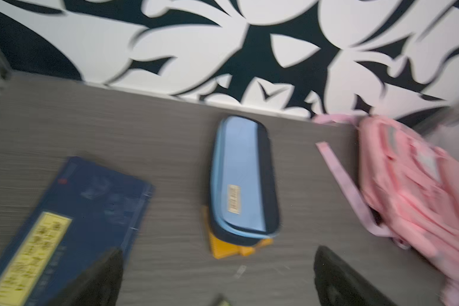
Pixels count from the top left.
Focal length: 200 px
[request] From this photo, how wide is the bag seen at (244, 209)? No need to be exact.
[reply] Maybe 0.11 m.
[request] Please tell me how long the bag seen at (244, 209) is. No need to be exact.
[reply] Around 0.23 m long.
